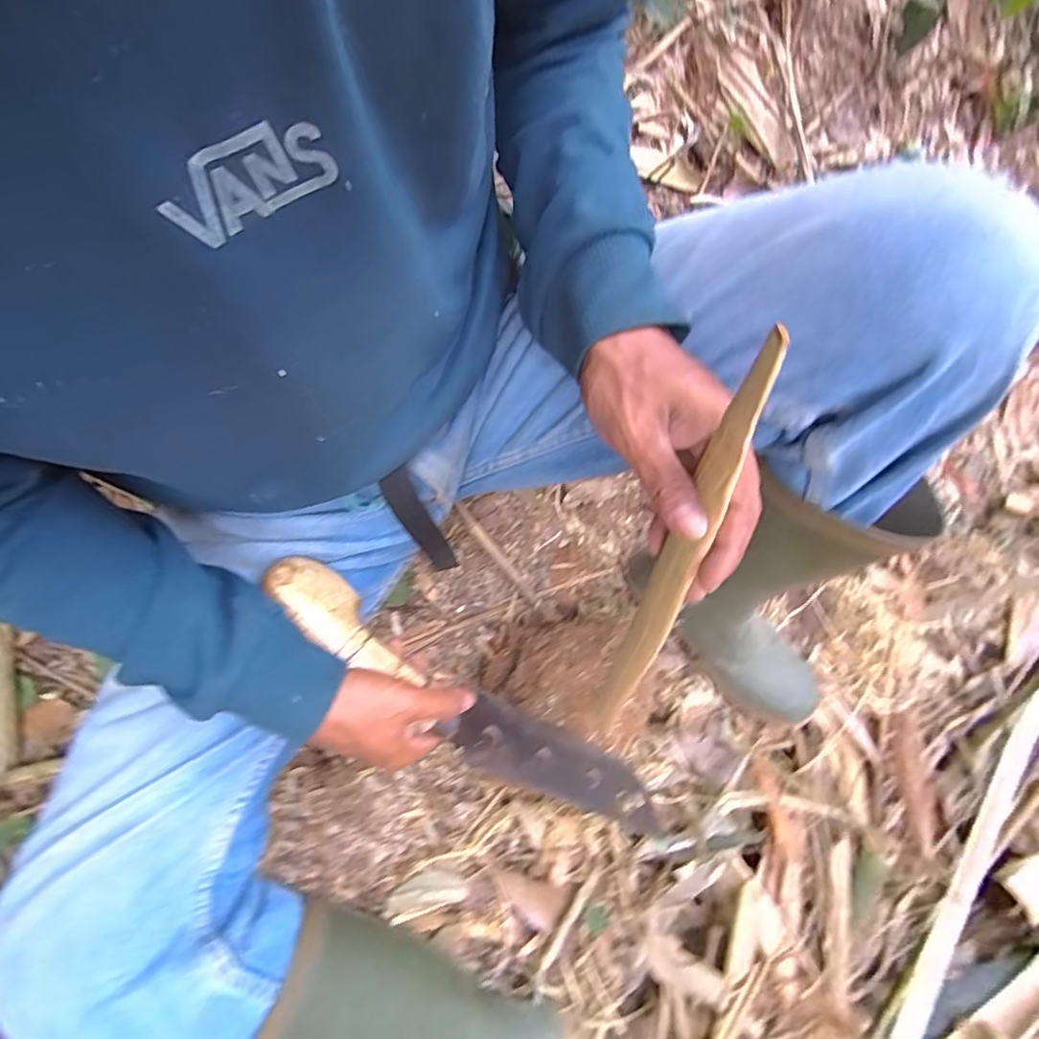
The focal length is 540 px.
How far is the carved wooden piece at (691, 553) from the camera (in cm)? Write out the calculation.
Opposite edges: (781, 324), (609, 728)
Physical size parallel to the image plane ≈ 25.9 cm
Size in the image = √((781 − 609)² + (728 − 324)²) = 439 px
Depth = focal length × physical size / size in the image = 540 × 25.9 / 439 = 31.9 cm
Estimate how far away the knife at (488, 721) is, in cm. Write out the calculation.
Opposite edges: (265, 573), (659, 834)
Physical size parallel to the image plane ≈ 37.6 cm
Size in the image = √((659 − 265)² + (834 − 573)²) = 473 px
Depth = focal length × physical size / size in the image = 540 × 37.6 / 473 = 42.9 cm
